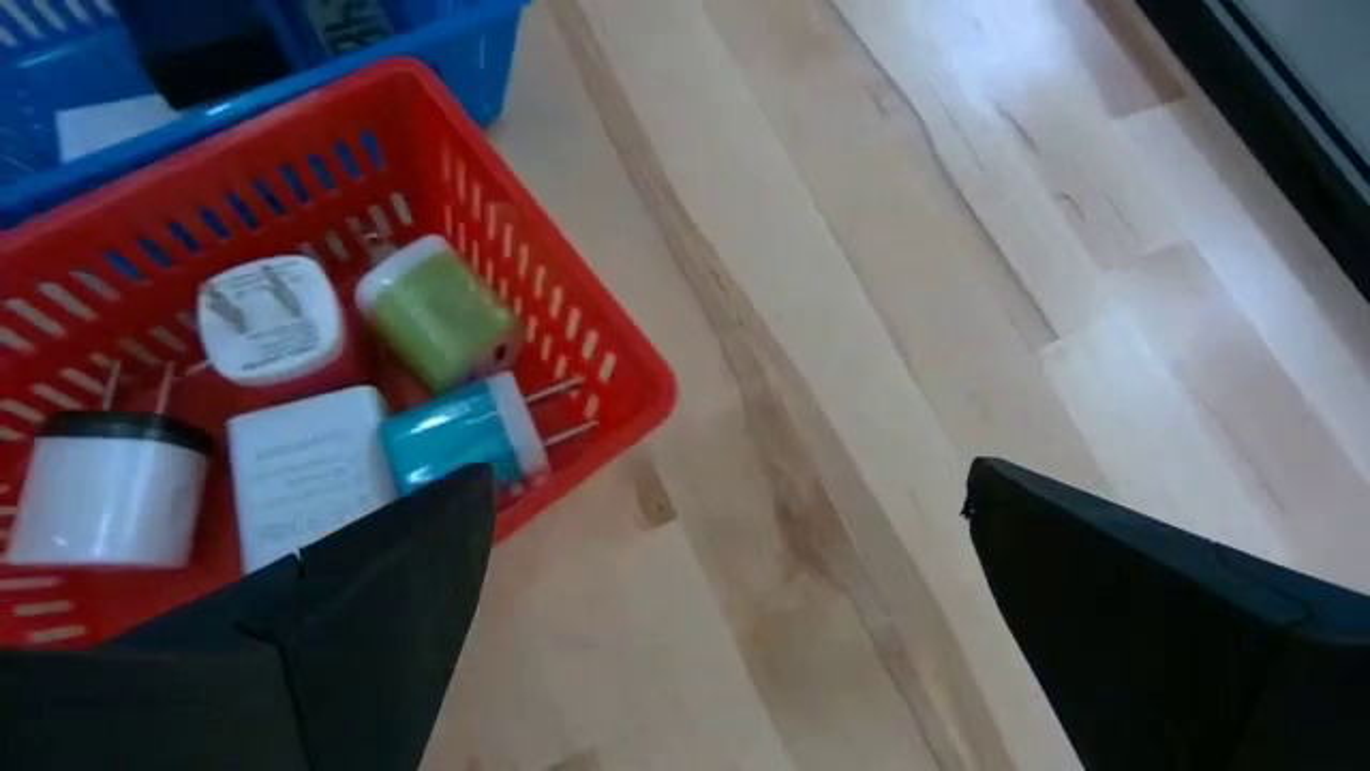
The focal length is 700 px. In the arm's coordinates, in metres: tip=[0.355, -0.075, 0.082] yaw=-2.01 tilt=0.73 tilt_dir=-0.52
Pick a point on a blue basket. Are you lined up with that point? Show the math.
Blue basket: at (463, 43)
Where the gripper would land, going straight down: (694, 571)
Offset right in the picture ≈ -0.067 m
Offset up in the picture ≈ 0.129 m
Picture right, in the arm's axes = (cos(yaw), sin(yaw)) = (cos(-2.01), sin(-2.01)) = (-0.425, -0.905)
Picture up, in the arm's axes = (-sin(yaw), cos(yaw)) = (0.905, -0.425)
Move = offset right · picture right + offset up · picture up = -0.067 · (-0.425, -0.905) + 0.129 · (0.905, -0.425) = (0.145, 0.006) m
Target = tip + move = (0.355, -0.075) + (0.145, 0.006) = (0.500, -0.069) m
Distance to move = √(0.145² + 0.006²) = 0.145 m
Lined up (within 0.02 m)? 0.145 ≥ 0.02, so no
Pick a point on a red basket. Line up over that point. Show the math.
Red basket: at (611, 352)
Where the gripper would land, going straight down: (694, 571)
Offset right in the picture ≈ -0.024 m
Offset up in the picture ≈ 0.043 m
Picture right, in the arm's axes = (cos(yaw), sin(yaw)) = (cos(-2.01), sin(-2.01)) = (-0.425, -0.905)
Picture up, in the arm's axes = (-sin(yaw), cos(yaw)) = (0.905, -0.425)
Move = offset right · picture right + offset up · picture up = -0.024 · (-0.425, -0.905) + 0.043 · (0.905, -0.425) = (0.049, 0.003) m
Target = tip + move = (0.355, -0.075) + (0.049, 0.003) = (0.404, -0.072) m
Distance to move = √(0.049² + 0.003²) = 0.049 m
Already lined up (within 0.02 m)? 0.049 ≥ 0.02, so no
